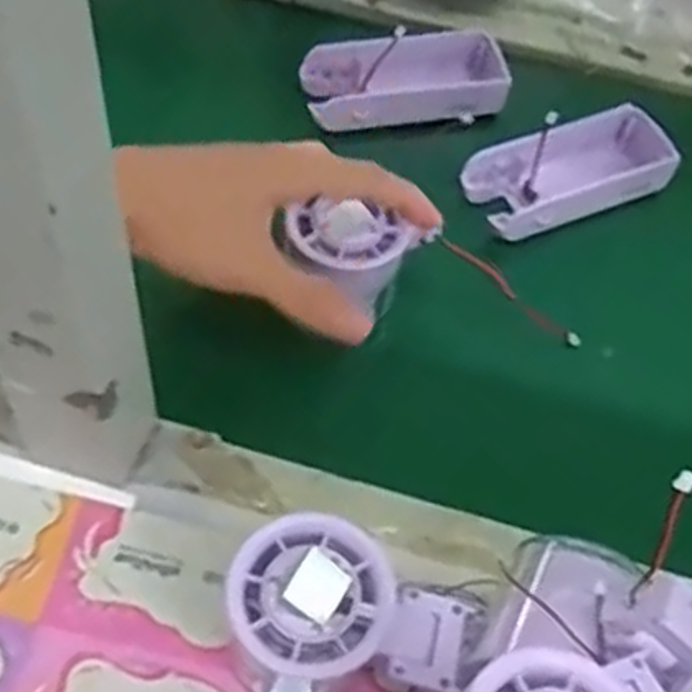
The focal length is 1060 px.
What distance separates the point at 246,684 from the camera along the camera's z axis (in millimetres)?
396

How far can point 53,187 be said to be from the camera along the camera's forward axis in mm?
290

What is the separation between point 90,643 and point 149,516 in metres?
0.056

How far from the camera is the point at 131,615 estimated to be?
40.7 centimetres

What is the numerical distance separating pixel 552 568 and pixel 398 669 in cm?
6.8

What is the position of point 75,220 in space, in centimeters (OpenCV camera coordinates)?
(-7.9, -3.6, 30.7)

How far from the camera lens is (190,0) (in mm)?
647

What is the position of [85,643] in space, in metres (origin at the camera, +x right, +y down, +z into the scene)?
(-0.099, 0.113, 0.399)

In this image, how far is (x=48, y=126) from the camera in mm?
276

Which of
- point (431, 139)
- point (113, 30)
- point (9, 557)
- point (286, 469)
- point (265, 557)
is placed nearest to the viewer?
point (265, 557)

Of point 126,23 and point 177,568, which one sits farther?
point 126,23

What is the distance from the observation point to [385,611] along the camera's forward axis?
367mm

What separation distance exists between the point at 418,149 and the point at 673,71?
16.8cm

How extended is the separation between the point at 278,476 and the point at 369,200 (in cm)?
13.1

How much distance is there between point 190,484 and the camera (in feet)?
1.470

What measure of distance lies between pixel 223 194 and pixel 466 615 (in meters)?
0.192

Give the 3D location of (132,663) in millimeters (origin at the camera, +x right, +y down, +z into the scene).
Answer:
(-81, 120, 397)

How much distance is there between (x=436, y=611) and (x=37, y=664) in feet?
0.495

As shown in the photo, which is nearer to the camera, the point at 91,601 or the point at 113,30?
the point at 91,601

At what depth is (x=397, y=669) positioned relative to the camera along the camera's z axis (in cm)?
37.0

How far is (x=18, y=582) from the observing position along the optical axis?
40.8cm

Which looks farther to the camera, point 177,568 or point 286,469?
point 286,469

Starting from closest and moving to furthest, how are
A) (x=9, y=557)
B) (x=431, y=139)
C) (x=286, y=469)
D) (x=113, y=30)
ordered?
(x=9, y=557) → (x=286, y=469) → (x=431, y=139) → (x=113, y=30)
